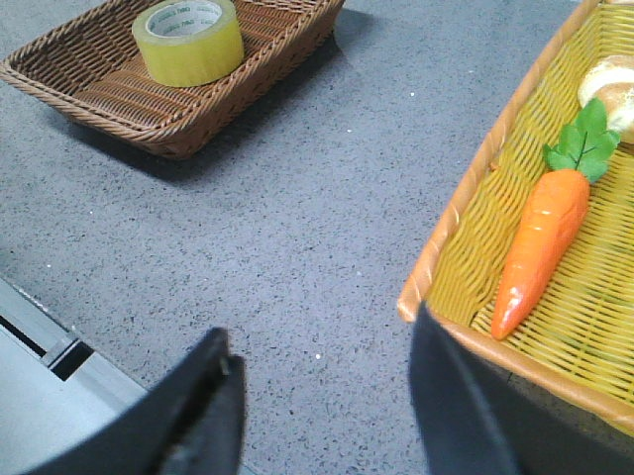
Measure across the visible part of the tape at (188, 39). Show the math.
Physical span ~ 10.3 cm
Opposite edges: (141, 52), (238, 29)
Span in pixels = sqrt((238 - 141)**2 + (52 - 29)**2) = 100 px
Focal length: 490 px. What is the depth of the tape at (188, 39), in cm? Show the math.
Distance = focal length * physical span / span in pixels = 490 * 10.3 / 100 = 50.5 cm
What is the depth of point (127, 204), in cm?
43.6
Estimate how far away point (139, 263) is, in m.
0.39
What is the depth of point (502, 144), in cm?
36.0
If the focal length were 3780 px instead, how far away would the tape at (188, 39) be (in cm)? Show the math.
Distance = focal length * physical span / span in pixels = 3780 * 10.3 / 100 = 389.3 cm
